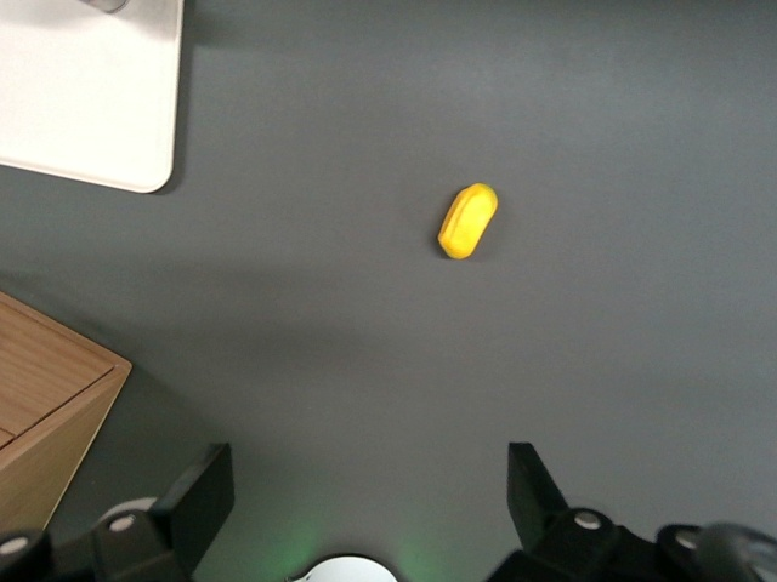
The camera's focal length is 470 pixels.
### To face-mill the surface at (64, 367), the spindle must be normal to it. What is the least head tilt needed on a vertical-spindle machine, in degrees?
88

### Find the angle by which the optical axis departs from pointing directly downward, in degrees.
17

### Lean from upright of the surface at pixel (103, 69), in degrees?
90

